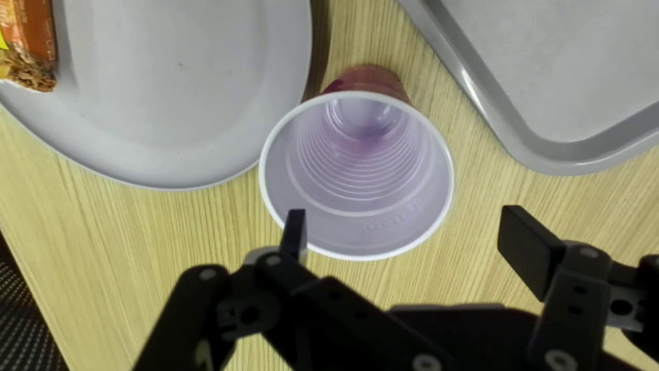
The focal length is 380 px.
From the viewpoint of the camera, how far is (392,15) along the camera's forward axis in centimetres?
24.5

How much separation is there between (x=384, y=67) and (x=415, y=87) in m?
0.026

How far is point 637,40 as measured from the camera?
0.233 meters

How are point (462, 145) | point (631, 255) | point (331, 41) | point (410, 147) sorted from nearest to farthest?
point (410, 147) < point (331, 41) < point (462, 145) < point (631, 255)

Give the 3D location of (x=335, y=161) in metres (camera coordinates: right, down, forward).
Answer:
(0.002, -0.016, 0.238)

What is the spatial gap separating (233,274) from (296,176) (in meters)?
0.089

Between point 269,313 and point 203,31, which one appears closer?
point 269,313

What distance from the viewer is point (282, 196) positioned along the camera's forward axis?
18.8 cm

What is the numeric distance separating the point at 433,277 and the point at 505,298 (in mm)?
70

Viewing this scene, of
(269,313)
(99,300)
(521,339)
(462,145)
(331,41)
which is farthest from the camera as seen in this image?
(99,300)

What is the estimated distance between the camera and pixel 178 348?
0.274ft

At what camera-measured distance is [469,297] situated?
358 mm

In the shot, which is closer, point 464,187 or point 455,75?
point 455,75

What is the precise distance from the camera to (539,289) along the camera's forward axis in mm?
134

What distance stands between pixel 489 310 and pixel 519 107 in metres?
0.203

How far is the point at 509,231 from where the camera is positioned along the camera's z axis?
0.155 metres

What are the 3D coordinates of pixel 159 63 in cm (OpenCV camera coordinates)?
(-12.7, -9.1, 27.9)

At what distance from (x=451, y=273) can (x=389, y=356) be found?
0.969ft

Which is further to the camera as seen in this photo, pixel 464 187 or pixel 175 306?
pixel 464 187

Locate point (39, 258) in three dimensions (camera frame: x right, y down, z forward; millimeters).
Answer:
(-318, 79, 410)

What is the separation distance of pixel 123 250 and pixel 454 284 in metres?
0.332

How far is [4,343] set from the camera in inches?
30.28

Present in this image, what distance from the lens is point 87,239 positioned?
15.24 inches
